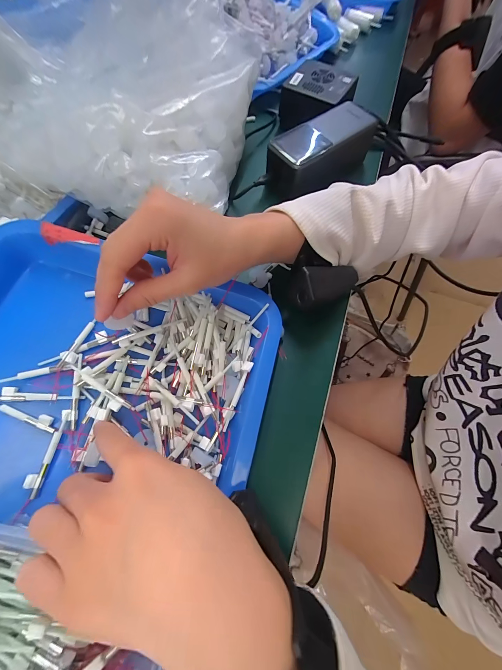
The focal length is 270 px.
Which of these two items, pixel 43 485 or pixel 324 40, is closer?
pixel 43 485

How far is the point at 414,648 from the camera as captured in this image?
0.355m

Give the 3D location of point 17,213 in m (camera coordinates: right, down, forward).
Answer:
(-0.245, -0.127, 0.282)

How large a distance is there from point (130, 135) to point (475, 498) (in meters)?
0.479

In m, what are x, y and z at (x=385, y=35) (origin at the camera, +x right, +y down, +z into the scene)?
(0.245, -0.544, 0.491)

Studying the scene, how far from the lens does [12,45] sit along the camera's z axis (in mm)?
239

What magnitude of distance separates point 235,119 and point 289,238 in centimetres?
17.0

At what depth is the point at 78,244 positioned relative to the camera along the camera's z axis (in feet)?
0.779

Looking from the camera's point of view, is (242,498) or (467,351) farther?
(467,351)

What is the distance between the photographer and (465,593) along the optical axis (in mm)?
310

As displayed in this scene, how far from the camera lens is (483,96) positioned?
0.456m

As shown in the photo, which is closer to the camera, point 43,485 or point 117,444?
point 117,444

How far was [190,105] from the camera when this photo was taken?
0.833ft

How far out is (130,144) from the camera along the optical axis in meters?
0.243

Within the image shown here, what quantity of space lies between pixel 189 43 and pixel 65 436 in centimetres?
38.8

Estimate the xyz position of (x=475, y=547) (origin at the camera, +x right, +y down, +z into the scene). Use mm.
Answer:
(206, 194, 247)

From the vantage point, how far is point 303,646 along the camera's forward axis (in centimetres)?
10.6

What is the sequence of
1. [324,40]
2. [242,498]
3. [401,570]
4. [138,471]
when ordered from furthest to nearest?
[324,40] → [401,570] → [242,498] → [138,471]

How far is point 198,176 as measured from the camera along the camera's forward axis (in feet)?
0.865

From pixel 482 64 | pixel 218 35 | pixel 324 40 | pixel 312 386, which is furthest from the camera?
pixel 482 64

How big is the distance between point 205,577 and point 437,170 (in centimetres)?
34.3

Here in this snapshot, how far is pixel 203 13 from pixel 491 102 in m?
0.504

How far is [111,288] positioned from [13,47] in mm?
264
